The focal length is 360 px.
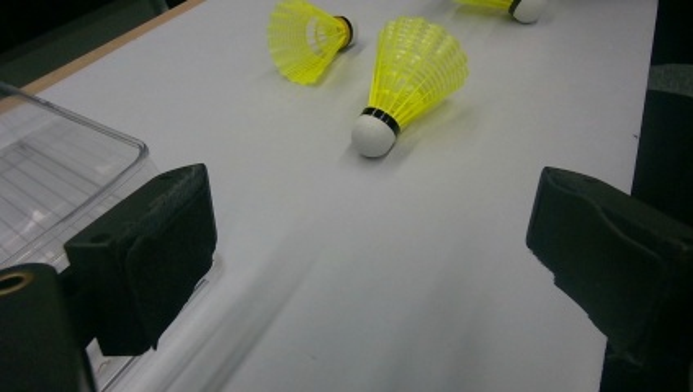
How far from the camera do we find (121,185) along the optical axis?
116 mm

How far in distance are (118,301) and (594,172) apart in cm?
22.2

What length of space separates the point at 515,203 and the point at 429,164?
5.4 cm

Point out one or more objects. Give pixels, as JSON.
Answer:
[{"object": "clear plastic tray", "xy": [80, 123]}]

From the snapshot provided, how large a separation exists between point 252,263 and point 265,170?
71mm

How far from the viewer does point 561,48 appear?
0.932 feet

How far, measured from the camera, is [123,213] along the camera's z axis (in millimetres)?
69

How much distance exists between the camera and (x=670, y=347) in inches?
2.39

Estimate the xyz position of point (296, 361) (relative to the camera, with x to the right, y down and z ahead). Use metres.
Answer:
(-0.021, 0.069, 0.148)

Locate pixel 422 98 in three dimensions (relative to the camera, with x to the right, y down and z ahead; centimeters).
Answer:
(4.7, -6.0, 21.9)

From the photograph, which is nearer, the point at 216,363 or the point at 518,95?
the point at 216,363

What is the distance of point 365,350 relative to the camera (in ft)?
0.482

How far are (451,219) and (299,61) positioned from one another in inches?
7.71

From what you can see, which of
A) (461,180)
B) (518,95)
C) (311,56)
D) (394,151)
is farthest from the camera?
(311,56)

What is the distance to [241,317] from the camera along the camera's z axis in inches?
6.48

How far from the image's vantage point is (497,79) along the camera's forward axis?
266 millimetres

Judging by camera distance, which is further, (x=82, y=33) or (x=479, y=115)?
(x=82, y=33)

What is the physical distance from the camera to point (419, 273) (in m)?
0.167
